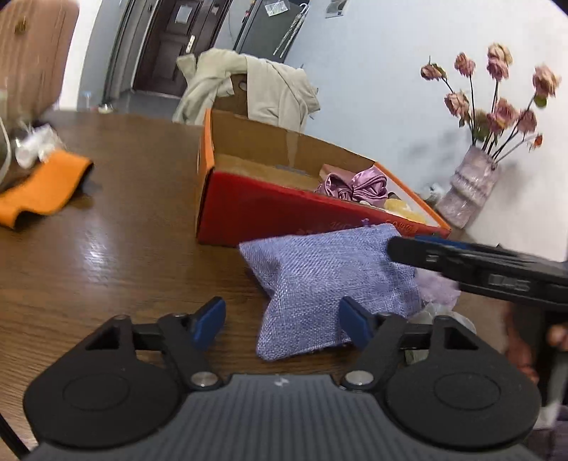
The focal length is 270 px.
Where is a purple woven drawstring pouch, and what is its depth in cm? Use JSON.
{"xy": [304, 272], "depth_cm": 17.1}
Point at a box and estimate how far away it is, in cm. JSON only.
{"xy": [273, 205], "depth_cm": 21.7}
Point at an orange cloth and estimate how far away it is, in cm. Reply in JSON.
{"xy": [60, 176], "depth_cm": 18.6}
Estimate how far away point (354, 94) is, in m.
1.34
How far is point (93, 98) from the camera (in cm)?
205.7
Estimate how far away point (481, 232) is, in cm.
66.2
